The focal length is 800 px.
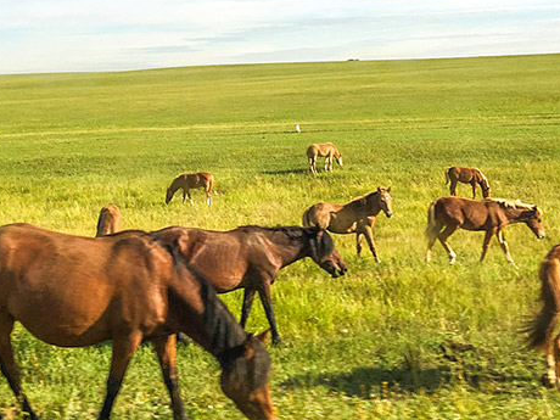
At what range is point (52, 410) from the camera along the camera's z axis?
7.08 metres

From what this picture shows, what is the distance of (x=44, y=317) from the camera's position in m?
6.32

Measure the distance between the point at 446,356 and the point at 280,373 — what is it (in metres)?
1.91

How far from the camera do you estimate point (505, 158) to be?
32.0 metres

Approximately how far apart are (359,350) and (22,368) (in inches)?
151

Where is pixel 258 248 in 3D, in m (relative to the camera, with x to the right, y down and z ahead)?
(-0.27, 0.48, 10.00)

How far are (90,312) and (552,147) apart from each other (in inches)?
1200

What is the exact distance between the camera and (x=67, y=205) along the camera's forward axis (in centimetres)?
2209

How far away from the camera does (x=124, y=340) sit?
6352 mm

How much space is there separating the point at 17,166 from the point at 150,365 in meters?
28.5

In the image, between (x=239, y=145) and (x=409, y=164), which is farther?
(x=239, y=145)

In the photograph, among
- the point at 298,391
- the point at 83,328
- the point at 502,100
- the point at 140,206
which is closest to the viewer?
the point at 83,328

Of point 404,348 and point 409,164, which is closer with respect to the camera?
point 404,348

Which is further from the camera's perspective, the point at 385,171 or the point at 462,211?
the point at 385,171

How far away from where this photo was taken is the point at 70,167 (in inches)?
1342

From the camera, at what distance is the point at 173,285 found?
6.47 m

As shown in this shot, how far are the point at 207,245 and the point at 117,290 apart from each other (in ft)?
10.6

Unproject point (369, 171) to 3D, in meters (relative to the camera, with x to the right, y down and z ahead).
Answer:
(3.13, -1.39, 28.95)

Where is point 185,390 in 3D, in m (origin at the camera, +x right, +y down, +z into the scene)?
(-0.93, 1.76, 7.85)

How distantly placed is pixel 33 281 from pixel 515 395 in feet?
15.5

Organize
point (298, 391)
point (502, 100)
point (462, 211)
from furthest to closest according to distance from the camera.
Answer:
1. point (502, 100)
2. point (462, 211)
3. point (298, 391)

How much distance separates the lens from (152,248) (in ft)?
21.7

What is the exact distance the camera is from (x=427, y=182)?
25.2 metres
